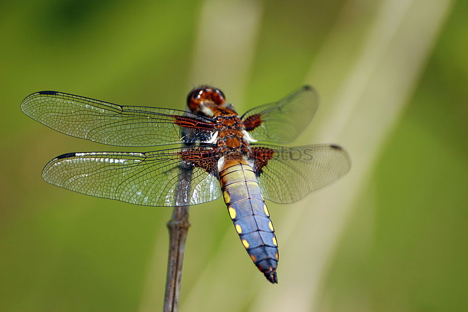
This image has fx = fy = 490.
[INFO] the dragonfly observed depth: 9.1 cm.
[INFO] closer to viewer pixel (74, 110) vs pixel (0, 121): Pixel (74, 110).
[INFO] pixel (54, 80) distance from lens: 13.0 cm.
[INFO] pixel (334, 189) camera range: 12.9 cm.
